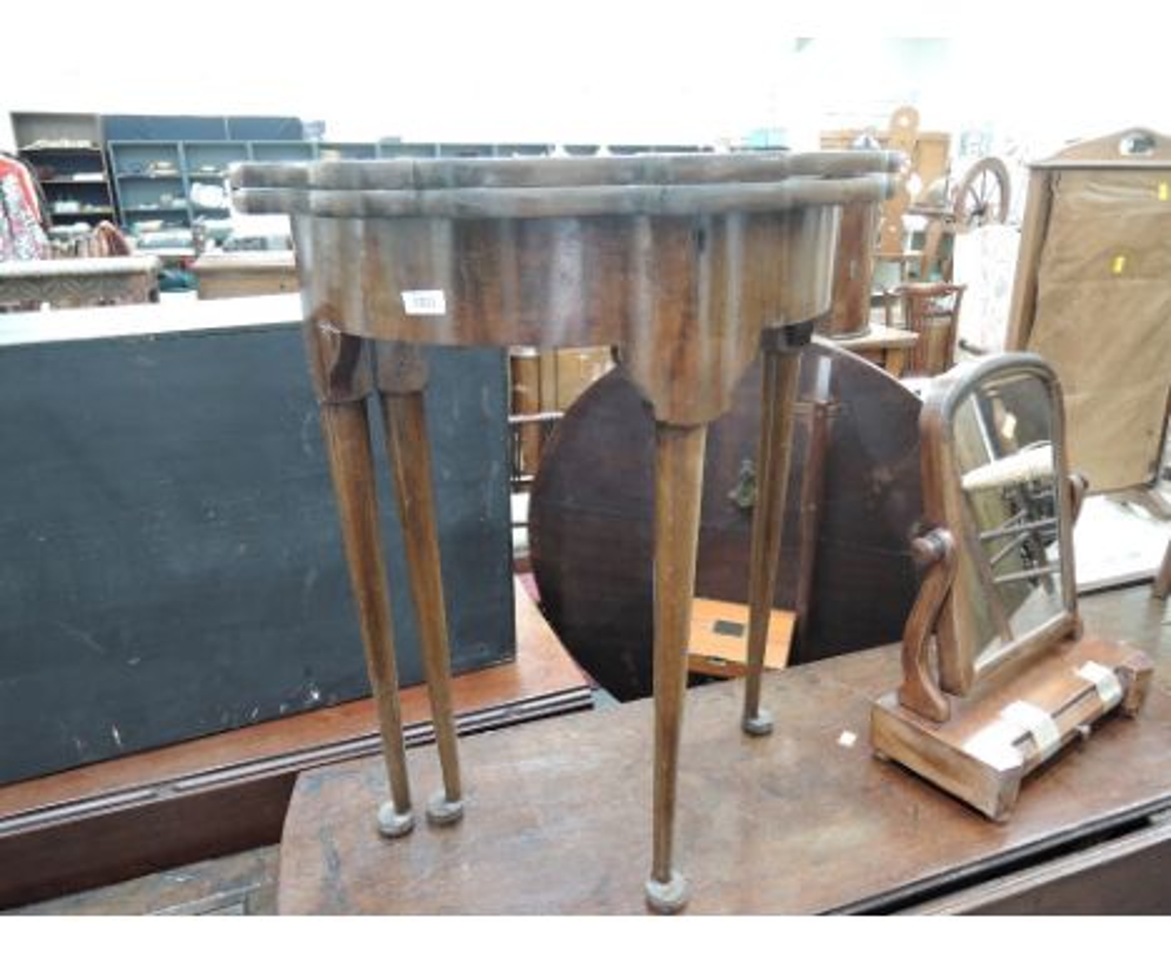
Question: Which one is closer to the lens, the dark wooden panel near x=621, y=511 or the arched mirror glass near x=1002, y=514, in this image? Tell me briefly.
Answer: the arched mirror glass

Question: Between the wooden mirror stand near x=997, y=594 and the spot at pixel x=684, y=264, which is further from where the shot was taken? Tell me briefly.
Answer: Looks like the wooden mirror stand near x=997, y=594.

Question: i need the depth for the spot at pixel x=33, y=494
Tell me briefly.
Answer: 1.056 meters or so.

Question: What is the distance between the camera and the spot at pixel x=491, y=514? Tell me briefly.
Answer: It's about 1.298 meters away.

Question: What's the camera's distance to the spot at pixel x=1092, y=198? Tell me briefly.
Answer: Approximately 1.795 meters.

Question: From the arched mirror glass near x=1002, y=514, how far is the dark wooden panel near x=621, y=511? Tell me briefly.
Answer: Best guess: 0.506 meters.

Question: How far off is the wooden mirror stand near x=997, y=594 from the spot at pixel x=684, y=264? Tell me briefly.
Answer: approx 0.614 meters

